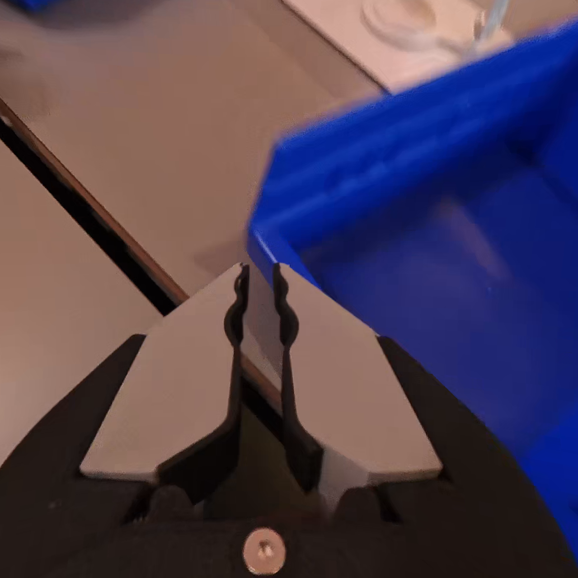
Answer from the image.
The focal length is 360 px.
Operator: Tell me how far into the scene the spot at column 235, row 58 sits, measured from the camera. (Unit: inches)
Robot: I'd estimate 12.9 inches.
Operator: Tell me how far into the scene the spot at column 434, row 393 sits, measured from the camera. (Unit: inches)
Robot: I'd estimate 3.2 inches.
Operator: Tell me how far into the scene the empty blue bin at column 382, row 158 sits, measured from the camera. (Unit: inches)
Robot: I'd estimate 8.9 inches.
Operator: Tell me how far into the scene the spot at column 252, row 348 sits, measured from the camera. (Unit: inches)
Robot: I'd estimate 9.0 inches.
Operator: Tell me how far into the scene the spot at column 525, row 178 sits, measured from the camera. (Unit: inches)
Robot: I'd estimate 12.9 inches.
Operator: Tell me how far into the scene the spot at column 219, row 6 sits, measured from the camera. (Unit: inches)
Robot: I'd estimate 13.8 inches.
